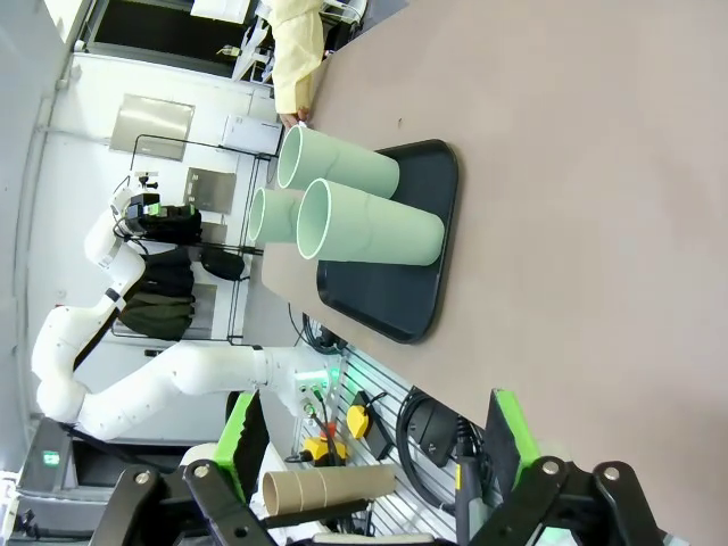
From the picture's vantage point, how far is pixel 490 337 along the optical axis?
0.41 meters

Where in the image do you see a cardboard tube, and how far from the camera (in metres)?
(324, 488), 0.670 metres

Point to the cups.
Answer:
(364, 233)

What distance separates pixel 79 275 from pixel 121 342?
847mm

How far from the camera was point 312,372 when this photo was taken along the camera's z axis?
0.98m

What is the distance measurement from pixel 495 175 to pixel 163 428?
4.78m

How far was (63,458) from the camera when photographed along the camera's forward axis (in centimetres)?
341.4

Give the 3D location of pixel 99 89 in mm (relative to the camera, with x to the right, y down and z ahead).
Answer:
(-2753, -2014, 3310)

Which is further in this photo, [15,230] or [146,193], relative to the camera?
[15,230]

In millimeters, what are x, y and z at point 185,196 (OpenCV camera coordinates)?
(-1825, -890, 3876)

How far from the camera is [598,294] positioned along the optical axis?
308 millimetres

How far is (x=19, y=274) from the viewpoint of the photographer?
3164 millimetres

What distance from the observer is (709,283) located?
223 mm

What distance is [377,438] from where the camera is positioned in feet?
2.64

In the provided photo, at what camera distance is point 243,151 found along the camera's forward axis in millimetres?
4027

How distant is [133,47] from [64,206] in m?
1.86

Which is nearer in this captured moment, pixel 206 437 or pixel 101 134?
pixel 101 134

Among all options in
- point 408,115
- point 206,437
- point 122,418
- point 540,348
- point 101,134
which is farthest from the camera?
point 206,437

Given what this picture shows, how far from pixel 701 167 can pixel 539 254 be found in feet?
0.57
